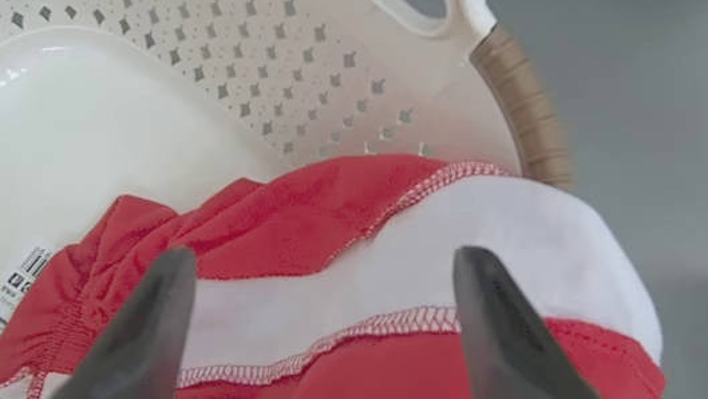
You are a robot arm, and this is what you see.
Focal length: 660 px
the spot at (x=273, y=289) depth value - 0.201 m.
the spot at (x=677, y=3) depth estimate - 0.383 m.
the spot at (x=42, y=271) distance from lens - 0.246 m.
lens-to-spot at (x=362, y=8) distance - 0.191 m.
